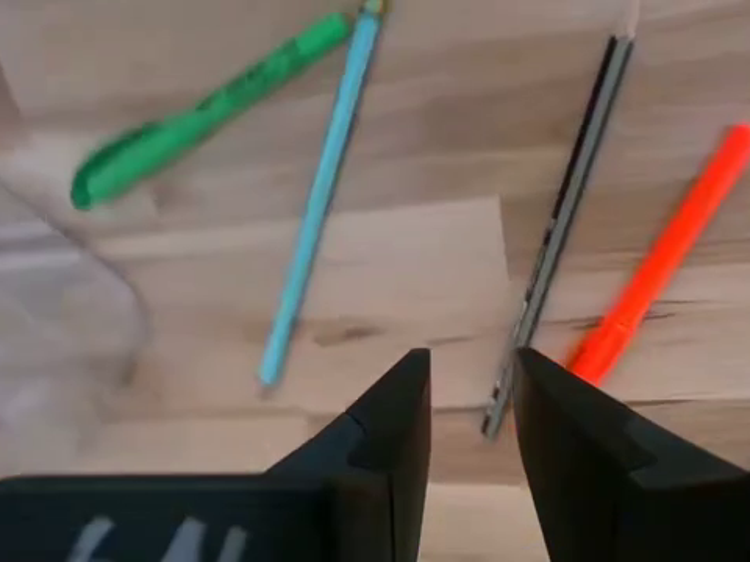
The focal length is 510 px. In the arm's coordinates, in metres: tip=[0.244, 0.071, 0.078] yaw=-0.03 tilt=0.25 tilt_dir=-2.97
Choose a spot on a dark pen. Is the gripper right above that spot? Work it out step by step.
Dark pen: pixel (561, 234)
Going straight down, the gripper lands at: (517, 238)
Error right in the picture ≈ 0.016 m
Error up in the picture ≈ 0.002 m
Picture right, in the arm's axes = (cos(yaw), sin(yaw)) = (cos(-0.03), sin(-0.03)) = (1.000, -0.030)
Picture up, in the arm's axes = (-sin(yaw), cos(yaw)) = (0.030, 1.000)
Move = error right * picture right + error up * picture up = 0.016 * (1.000, -0.030) + 0.002 * (0.030, 1.000) = (0.016, 0.002) m
New position = tip + move = (0.244, 0.071) + (0.016, 0.002) = (0.260, 0.073) m
Distance to move = sqrt(0.016^2 + 0.002^2) = 0.016 m
Lined up (within 0.02 m)? 0.016 < 0.02, so yes
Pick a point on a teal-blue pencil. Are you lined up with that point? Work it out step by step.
Teal-blue pencil: pixel (317, 197)
Going straight down, the gripper lands at: (517, 238)
Error right in the picture ≈ -0.076 m
Error up in the picture ≈ 0.013 m
Picture right, in the arm's axes = (cos(yaw), sin(yaw)) = (cos(-0.03), sin(-0.03)) = (1.000, -0.030)
Picture up, in the arm's axes = (-sin(yaw), cos(yaw)) = (0.030, 1.000)
Move = error right * picture right + error up * picture up = -0.076 * (1.000, -0.030) + 0.013 * (0.030, 1.000) = (-0.076, 0.015) m
New position = tip + move = (0.244, 0.071) + (-0.076, 0.015) = (0.168, 0.086) m
Distance to move = sqrt((-0.076)^2 + 0.015^2) = 0.077 m
Lined up (within 0.02 m)? 0.077 >= 0.02, so no
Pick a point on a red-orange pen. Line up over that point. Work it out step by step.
Red-orange pen: pixel (663, 256)
Going straight down, the gripper lands at: (517, 238)
Error right in the picture ≈ 0.051 m
Error up in the picture ≈ -0.002 m
Picture right, in the arm's axes = (cos(yaw), sin(yaw)) = (cos(-0.03), sin(-0.03)) = (1.000, -0.030)
Picture up, in the arm's axes = (-sin(yaw), cos(yaw)) = (0.030, 1.000)
Move = error right * picture right + error up * picture up = 0.051 * (1.000, -0.030) + (-0.002) * (0.030, 1.000) = (0.051, -0.004) m
New position = tip + move = (0.244, 0.071) + (0.051, -0.004) = (0.295, 0.067) m
Distance to move = sqrt(0.051^2 + (-0.004)^2) = 0.051 m
Lined up before the move (within 0.02 m)? 0.051 >= 0.02, so no
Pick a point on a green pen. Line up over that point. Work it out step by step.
Green pen: pixel (210, 106)
Going straight down, the gripper lands at: (517, 238)
Error right in the picture ≈ -0.117 m
Error up in the picture ≈ 0.045 m
Picture right, in the arm's axes = (cos(yaw), sin(yaw)) = (cos(-0.03), sin(-0.03)) = (1.000, -0.030)
Picture up, in the arm's axes = (-sin(yaw), cos(yaw)) = (0.030, 1.000)
Move = error right * picture right + error up * picture up = -0.117 * (1.000, -0.030) + 0.045 * (0.030, 1.000) = (-0.116, 0.049) m
New position = tip + move = (0.244, 0.071) + (-0.116, 0.049) = (0.128, 0.120) m
Distance to move = sqrt((-0.116)^2 + 0.049^2) = 0.126 m
Lined up before the move (within 0.02 m)? 0.126 >= 0.02, so no
